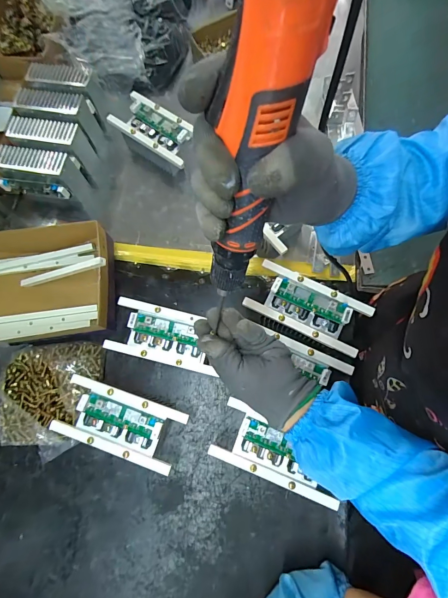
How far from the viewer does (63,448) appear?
18.16 inches

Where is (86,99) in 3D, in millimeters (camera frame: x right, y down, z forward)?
(-251, -363, 590)

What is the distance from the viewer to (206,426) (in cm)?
48.9

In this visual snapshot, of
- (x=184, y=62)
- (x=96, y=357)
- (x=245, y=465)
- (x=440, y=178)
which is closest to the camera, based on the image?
(x=440, y=178)

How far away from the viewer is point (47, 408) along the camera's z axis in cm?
48.8

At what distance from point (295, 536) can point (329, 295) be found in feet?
1.14

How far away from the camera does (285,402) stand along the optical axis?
0.32m

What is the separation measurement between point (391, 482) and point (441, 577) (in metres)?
0.07

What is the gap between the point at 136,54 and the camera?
624mm

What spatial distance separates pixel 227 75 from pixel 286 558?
0.56m

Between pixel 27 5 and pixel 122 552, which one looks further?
pixel 27 5

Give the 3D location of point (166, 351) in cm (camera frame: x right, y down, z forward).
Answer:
(-8.5, 7.9, 47.5)

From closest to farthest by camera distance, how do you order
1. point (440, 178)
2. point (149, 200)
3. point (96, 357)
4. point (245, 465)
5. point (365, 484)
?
1. point (365, 484)
2. point (440, 178)
3. point (245, 465)
4. point (96, 357)
5. point (149, 200)

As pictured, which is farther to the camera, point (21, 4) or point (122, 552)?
point (21, 4)

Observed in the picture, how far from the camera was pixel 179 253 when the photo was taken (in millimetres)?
570

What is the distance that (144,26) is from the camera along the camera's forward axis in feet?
2.08

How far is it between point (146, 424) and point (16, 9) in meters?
0.90

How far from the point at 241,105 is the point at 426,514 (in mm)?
320

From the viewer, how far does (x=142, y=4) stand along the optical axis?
24.84 inches

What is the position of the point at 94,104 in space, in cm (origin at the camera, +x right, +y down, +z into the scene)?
(-24.5, -36.7, 61.1)

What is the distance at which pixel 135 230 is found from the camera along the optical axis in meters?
0.58

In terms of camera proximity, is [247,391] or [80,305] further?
[80,305]

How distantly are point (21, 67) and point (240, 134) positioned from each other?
678mm
